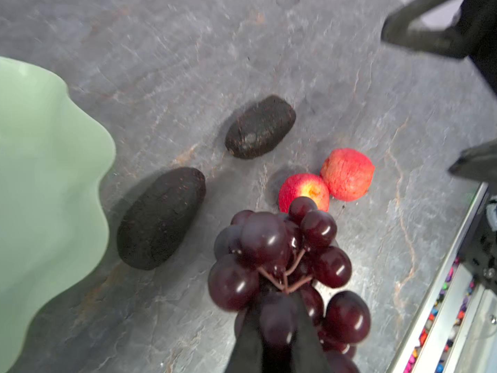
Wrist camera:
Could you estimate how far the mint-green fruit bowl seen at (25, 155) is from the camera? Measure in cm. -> roughly 21.4 cm
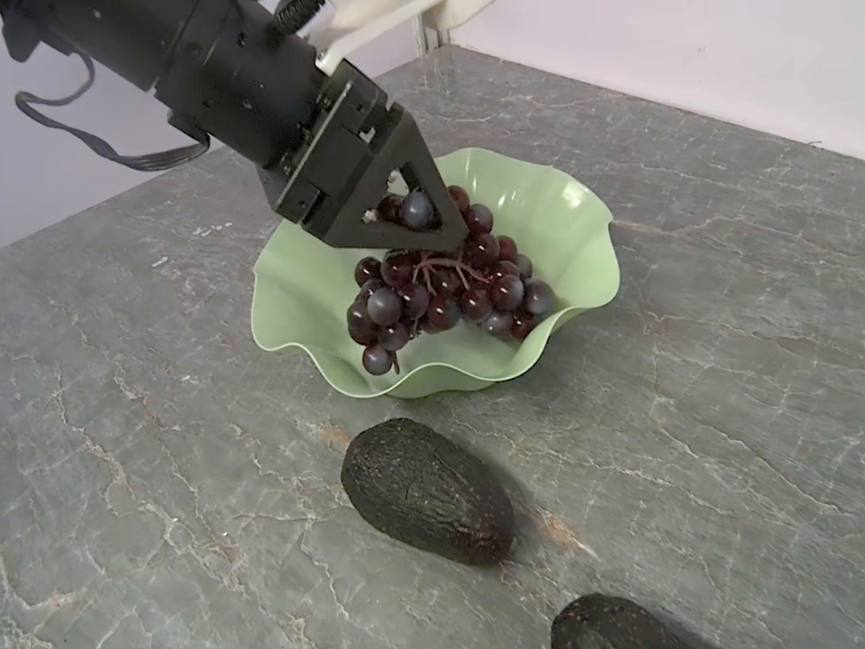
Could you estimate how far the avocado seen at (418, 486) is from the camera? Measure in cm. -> roughly 27.2 cm
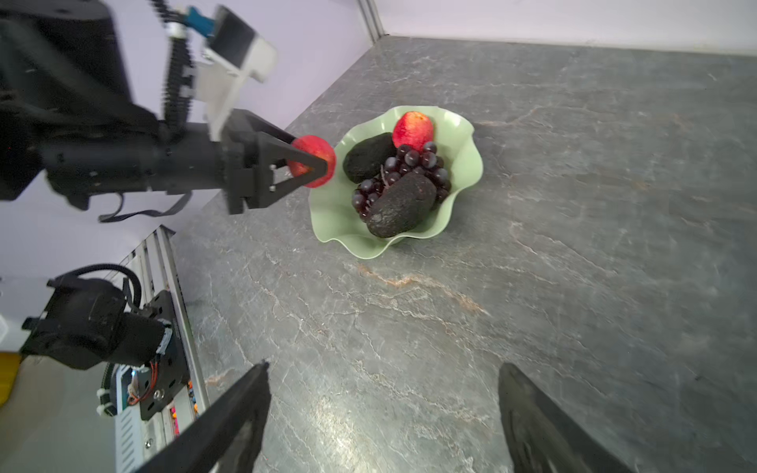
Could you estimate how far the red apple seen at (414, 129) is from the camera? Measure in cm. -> roughly 33.4 cm
